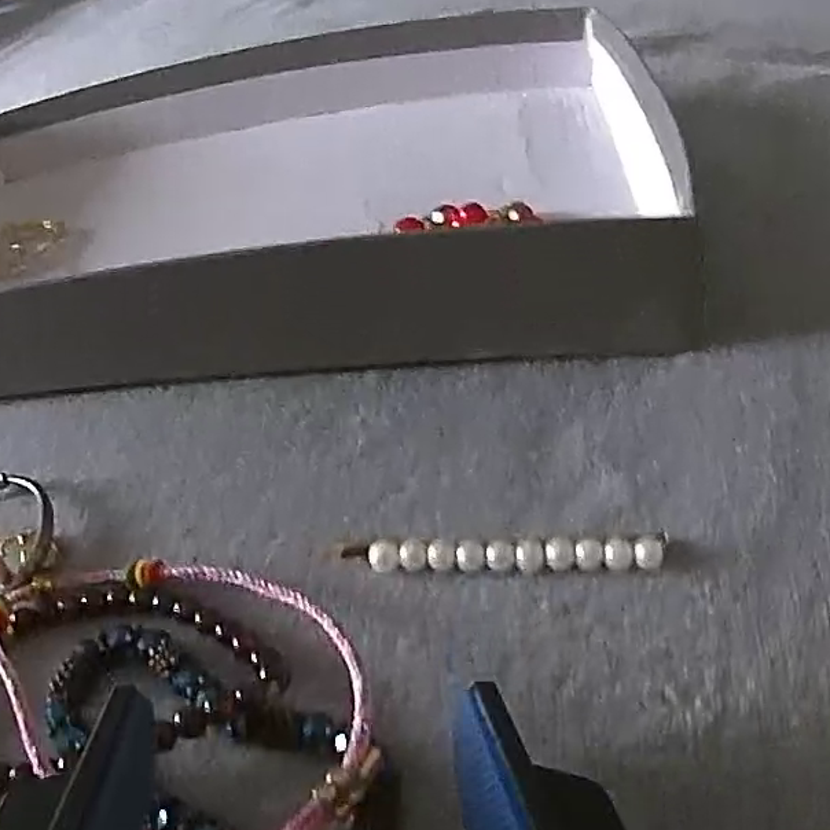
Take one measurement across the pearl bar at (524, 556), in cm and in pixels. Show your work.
True span ≈ 6.2 cm
Edges: (344, 560), (668, 553)
Span in the image = sqrt((668 - 344)^2 + (560 - 553)^2) = 324 px
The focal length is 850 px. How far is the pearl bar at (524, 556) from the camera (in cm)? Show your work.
Distance from the camera = focal length * true span / span in the image = 850 * 6.2 / 324 = 16.3 cm
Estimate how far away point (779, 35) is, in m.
0.336
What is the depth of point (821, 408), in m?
0.159
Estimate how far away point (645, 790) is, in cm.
11.7
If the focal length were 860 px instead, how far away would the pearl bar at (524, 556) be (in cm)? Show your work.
Distance from the camera = focal length * true span / span in the image = 860 * 6.2 / 324 = 16.5 cm
